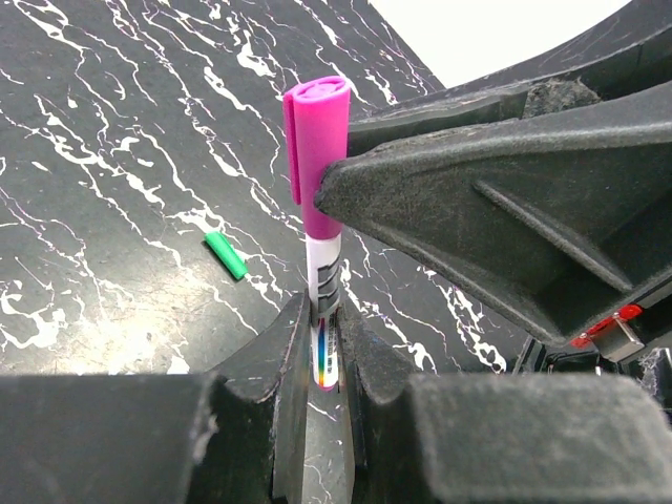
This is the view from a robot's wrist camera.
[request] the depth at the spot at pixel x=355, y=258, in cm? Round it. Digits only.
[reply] 38
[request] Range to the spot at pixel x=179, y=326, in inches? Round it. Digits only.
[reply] 11
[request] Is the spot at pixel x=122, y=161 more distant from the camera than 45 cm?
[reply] No
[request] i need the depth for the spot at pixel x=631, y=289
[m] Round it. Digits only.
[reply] 0.10
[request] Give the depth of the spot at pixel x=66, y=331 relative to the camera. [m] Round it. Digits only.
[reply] 0.26
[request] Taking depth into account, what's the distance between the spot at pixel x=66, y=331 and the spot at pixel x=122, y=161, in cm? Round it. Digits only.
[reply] 13
